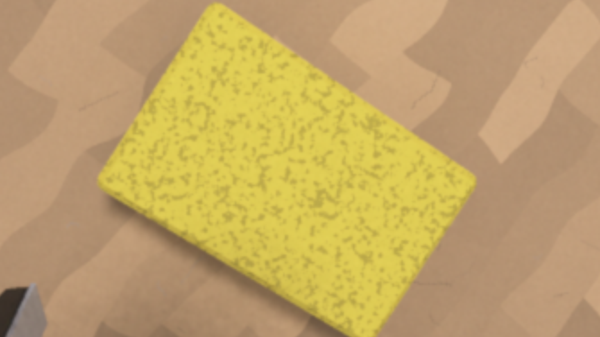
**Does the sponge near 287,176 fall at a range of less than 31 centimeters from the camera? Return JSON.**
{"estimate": true}

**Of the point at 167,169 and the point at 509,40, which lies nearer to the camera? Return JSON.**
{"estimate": "point at 167,169"}

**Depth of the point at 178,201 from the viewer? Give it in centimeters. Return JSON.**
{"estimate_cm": 21.4}

